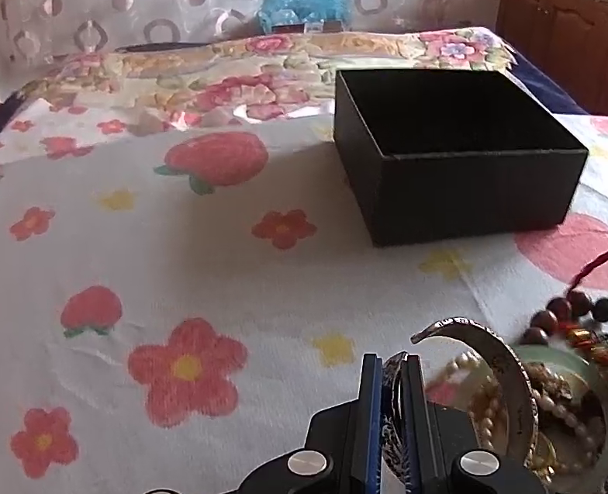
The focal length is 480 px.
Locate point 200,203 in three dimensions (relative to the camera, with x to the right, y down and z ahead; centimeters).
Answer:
(-6.6, -2.7, 29.6)

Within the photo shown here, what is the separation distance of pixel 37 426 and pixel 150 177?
0.630 feet

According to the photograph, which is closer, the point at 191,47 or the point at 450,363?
the point at 450,363

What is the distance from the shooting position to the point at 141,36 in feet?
6.175

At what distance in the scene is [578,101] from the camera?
160.8cm

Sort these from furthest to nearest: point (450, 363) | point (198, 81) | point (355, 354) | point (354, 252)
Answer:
1. point (198, 81)
2. point (354, 252)
3. point (355, 354)
4. point (450, 363)

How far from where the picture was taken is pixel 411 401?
97 millimetres

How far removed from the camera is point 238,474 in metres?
0.165

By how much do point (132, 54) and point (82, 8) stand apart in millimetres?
800

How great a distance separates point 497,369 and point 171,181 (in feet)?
0.809

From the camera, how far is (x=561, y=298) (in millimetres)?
210

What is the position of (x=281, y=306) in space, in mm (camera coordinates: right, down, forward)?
(-11, 29, 229)

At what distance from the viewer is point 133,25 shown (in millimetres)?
1841

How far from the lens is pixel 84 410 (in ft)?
0.608

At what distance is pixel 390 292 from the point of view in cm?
23.5

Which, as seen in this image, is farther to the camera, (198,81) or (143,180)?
(198,81)

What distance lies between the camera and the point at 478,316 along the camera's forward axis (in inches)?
8.65

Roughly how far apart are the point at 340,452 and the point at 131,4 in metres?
2.151

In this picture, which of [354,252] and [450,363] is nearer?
[450,363]

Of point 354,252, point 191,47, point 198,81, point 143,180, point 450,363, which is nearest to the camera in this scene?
point 450,363

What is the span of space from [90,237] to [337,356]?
0.560ft

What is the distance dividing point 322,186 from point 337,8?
1845mm

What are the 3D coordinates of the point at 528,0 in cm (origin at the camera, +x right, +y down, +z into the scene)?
(97.1, -114.0, 178.3)
